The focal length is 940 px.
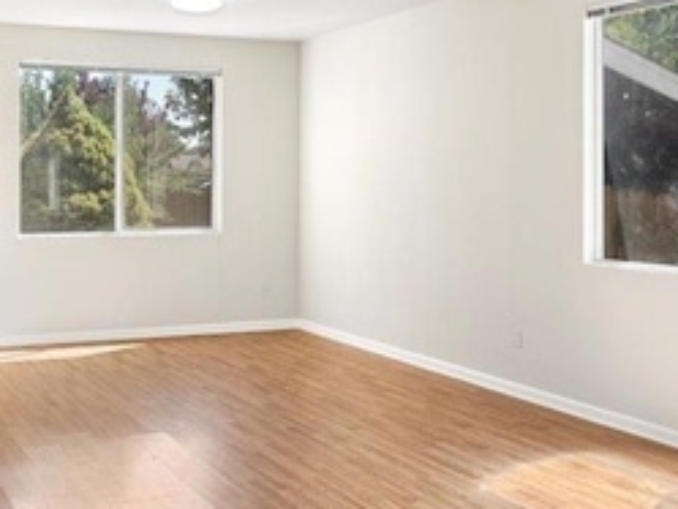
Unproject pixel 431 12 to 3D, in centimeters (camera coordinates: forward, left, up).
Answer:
(670, -65, 173)

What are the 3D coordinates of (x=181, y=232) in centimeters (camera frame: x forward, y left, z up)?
(816, 139, 20)

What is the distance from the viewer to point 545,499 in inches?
161

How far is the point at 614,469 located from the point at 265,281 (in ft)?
14.9

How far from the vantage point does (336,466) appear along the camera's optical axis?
4.50 metres

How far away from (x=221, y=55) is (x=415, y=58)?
6.73ft

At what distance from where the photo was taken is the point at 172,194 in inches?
323

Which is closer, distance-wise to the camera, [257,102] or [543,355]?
[543,355]

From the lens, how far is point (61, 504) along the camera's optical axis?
3.88 m

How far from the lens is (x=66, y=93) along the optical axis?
764 cm

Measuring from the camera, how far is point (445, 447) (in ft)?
15.9

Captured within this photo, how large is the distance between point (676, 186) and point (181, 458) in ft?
9.49

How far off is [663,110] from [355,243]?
3200 millimetres

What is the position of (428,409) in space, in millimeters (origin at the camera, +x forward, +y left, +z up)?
(5684, -513, -904)

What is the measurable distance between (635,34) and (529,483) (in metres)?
2.51

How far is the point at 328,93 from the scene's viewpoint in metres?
8.10

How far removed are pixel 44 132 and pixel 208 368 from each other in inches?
98.0

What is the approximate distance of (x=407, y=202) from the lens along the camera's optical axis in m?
7.09

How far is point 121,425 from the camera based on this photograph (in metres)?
5.16

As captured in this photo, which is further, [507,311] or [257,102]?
[257,102]
